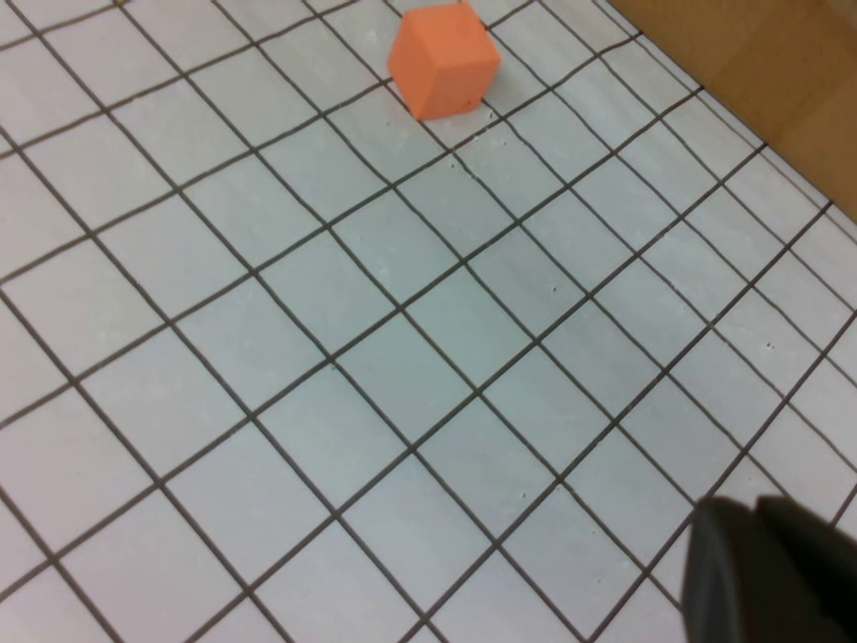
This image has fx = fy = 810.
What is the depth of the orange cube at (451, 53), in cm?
38.2
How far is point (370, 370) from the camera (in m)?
0.327
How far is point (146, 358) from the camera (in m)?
0.301
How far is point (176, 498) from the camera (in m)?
0.282
